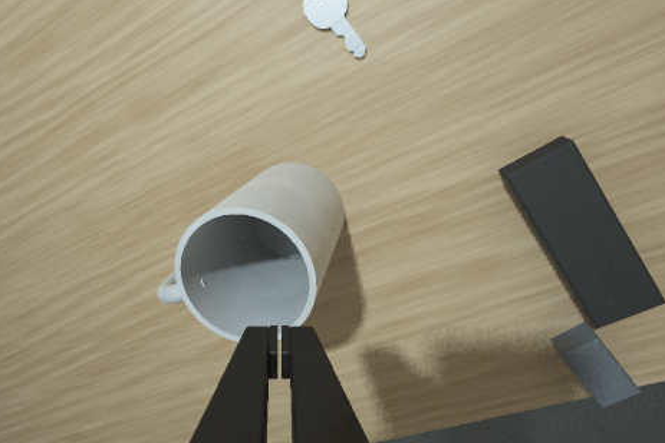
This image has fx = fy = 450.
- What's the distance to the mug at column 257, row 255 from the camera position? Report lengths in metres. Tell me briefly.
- 0.283 m from the camera.
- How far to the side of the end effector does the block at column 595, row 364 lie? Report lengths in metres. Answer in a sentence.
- That's 0.176 m to the right.
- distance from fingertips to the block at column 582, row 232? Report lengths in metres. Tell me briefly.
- Estimated at 0.187 m.
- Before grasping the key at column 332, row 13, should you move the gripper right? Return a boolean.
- True
